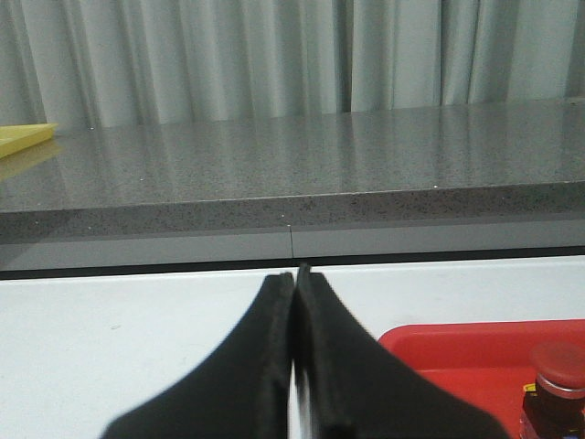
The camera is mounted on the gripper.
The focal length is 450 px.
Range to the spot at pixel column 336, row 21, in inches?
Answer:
around 41 in
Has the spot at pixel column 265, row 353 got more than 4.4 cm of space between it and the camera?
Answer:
yes
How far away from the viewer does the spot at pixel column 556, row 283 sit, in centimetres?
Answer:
around 49 cm
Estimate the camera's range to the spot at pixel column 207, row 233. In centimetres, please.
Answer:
around 57 cm
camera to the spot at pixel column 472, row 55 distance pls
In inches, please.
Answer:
around 42 in
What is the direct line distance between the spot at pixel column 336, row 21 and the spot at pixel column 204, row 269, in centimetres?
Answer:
around 72 cm
